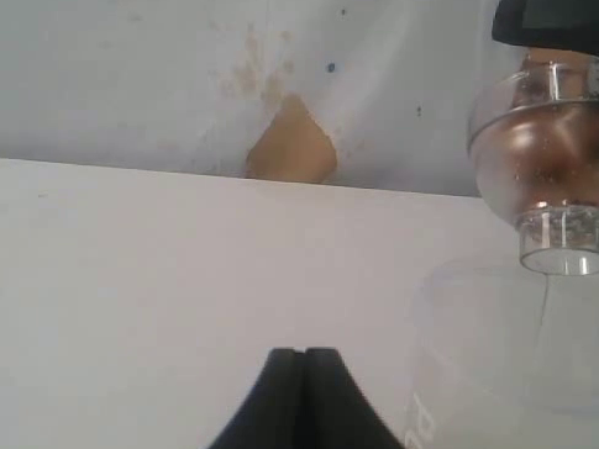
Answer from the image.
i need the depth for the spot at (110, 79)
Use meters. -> 0.696m
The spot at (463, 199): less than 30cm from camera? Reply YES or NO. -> NO
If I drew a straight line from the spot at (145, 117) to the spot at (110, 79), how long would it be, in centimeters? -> 5.8cm
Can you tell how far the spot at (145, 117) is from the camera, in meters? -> 0.725m
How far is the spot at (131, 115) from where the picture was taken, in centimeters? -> 72.2cm
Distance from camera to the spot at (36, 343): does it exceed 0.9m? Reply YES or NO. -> NO
